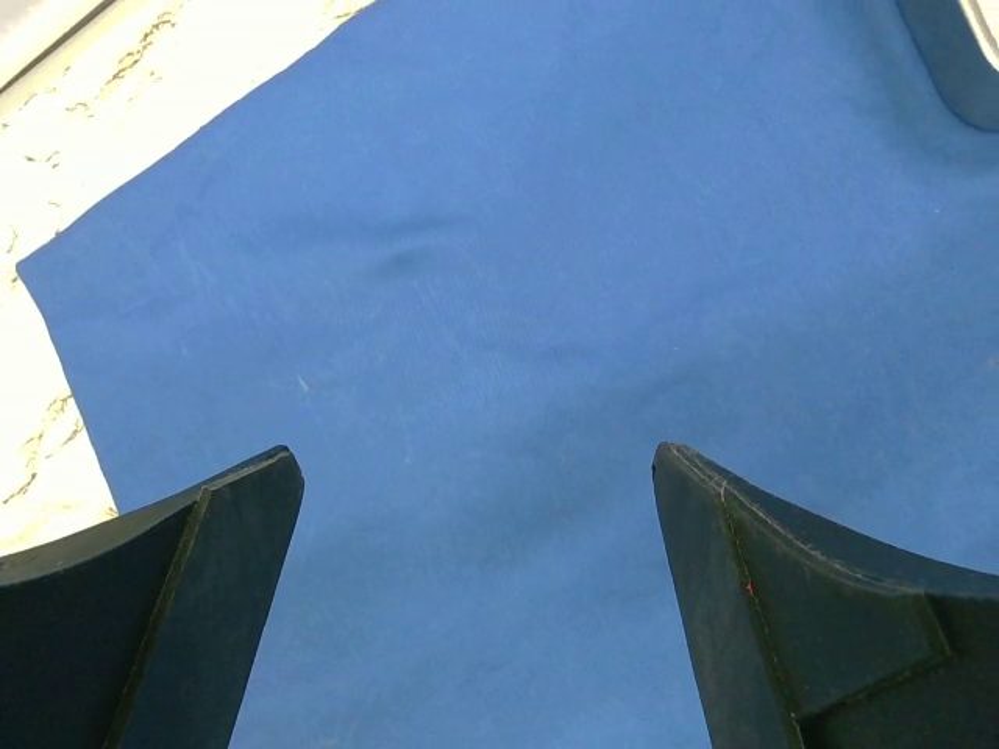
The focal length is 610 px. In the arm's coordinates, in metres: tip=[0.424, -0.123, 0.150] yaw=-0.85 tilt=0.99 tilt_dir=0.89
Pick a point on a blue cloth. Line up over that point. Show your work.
Blue cloth: pixel (508, 245)
Going straight down, the gripper lands at: (558, 451)
Error right in the image ~ -0.022 m
Error up in the image ~ 0.094 m
Image right, in the arm's axes = (cos(yaw), sin(yaw)) = (cos(-0.85), sin(-0.85)) = (0.660, -0.751)
Image up, in the arm's axes = (-sin(yaw), cos(yaw)) = (0.751, 0.660)
Move = error right * image right + error up * image up = -0.022 * (0.660, -0.751) + 0.094 * (0.751, 0.660) = (0.056, 0.079) m
Target = tip + move = (0.424, -0.123) + (0.056, 0.079) = (0.480, -0.044) m
Distance to move = sqrt(0.056**2 + 0.079**2) = 0.097 m
Lined up already (within 0.02 m)? 0.097 >= 0.02, so no
